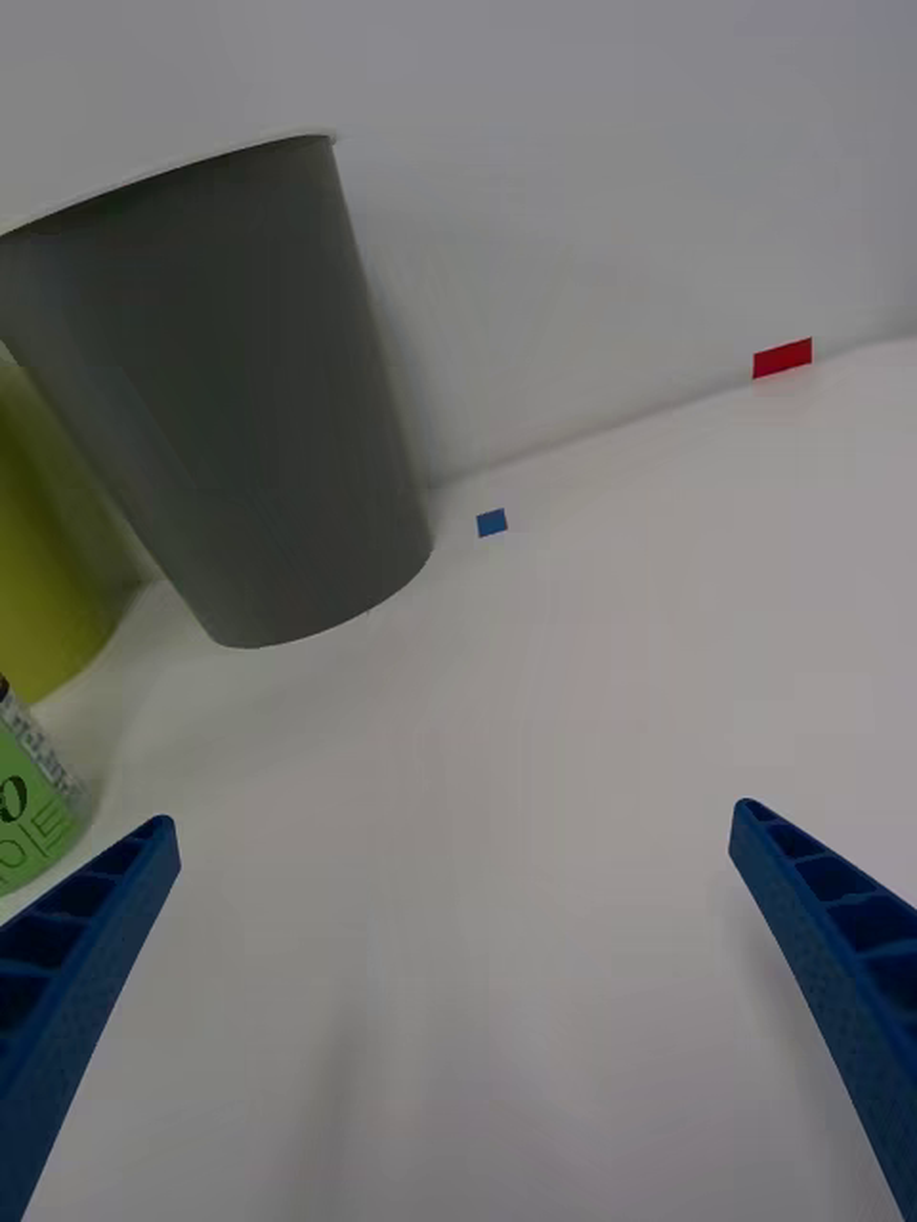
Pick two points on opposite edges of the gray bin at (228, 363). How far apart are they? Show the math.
True span ≈ 22.9 cm
Edges: (150, 180), (269, 642)
Span in pixels = sqrt((269 - 150)^2 + (642 - 180)^2) = 477 px
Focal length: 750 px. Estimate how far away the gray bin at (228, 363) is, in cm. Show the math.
Depth = focal length * true span / span in pixels = 750 * 22.9 / 477 = 36.0 cm
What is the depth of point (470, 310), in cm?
52.2
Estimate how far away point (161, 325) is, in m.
0.327
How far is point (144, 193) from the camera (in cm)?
29.8
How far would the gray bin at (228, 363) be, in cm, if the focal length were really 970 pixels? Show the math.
Depth = focal length * true span / span in pixels = 970 * 22.9 / 477 = 46.6 cm
